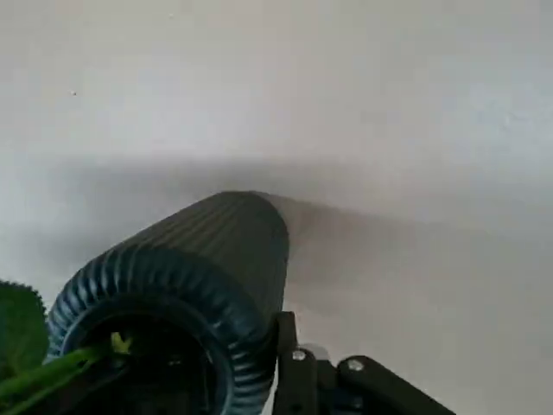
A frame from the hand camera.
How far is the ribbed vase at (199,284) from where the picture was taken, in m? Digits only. 0.130
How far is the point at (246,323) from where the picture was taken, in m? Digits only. 0.129
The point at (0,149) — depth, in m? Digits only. 0.415
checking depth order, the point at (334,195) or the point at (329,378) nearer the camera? point at (329,378)
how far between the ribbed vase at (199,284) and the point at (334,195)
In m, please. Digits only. 0.186
